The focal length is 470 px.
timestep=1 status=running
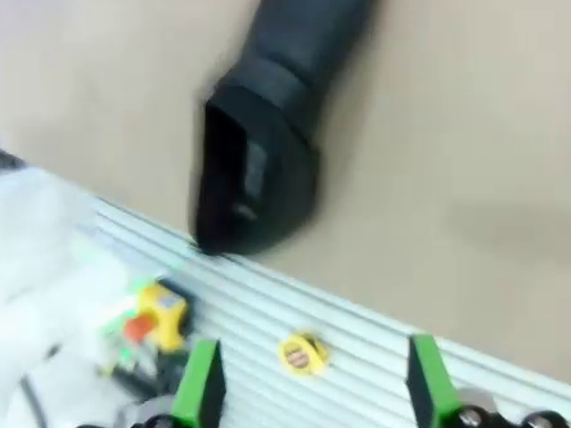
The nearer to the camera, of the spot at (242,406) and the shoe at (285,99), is the shoe at (285,99).
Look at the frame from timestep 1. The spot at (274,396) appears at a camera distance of 26.0in.
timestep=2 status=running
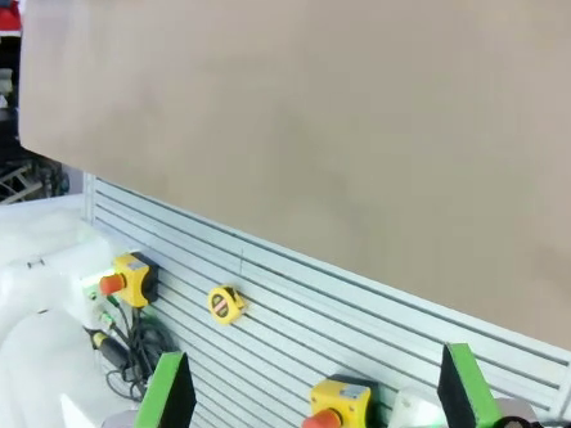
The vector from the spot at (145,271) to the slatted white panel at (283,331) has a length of 12.4in.
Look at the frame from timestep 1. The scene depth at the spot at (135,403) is 32.9in.
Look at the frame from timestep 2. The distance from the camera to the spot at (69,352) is 81.2in.
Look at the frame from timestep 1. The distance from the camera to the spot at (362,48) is 11.9in.
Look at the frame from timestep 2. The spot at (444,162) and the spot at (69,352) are 87.0in apart.
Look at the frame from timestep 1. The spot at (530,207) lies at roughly 10.7in from the camera.
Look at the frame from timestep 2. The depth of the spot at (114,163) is 25.4in.
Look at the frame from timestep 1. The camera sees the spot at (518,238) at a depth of 11.0in.
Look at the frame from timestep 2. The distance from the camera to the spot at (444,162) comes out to 13.4in.
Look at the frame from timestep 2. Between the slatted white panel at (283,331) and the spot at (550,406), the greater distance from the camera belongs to the slatted white panel at (283,331).
